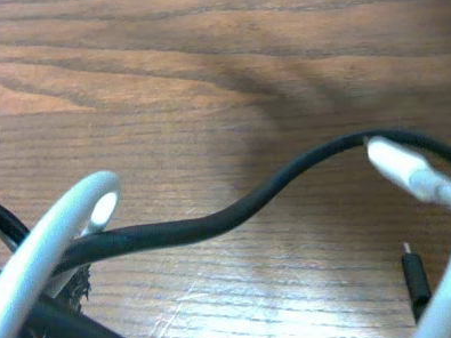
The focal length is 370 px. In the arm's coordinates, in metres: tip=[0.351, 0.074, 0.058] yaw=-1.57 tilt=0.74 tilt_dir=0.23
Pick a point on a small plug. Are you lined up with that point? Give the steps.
Small plug: at (416, 280)
Going straight down, the gripper lands at: (299, 263)
Offset right in the image ≈ 0.047 m
Offset up in the image ≈ -0.005 m
Image right, in the arm's axes = (cos(yaw), sin(yaw)) = (cos(-1.57), sin(-1.57)) = (0.001, -1.000)
Image up, in the arm's axes = (-sin(yaw), cos(yaw)) = (1.000, 0.001)
Move = offset right × image right + offset up × image up = 0.047 × (0.001, -1.000) + (-0.005) × (1.000, 0.001) = (-0.005, -0.047) m
Target = tip + move = (0.351, 0.074) + (-0.005, -0.047) = (0.346, 0.027) m
Distance to move = √((-0.005)² + (-0.047)²) = 0.047 m
Lined up (within 0.02 m)? 0.047 ≥ 0.02, so no
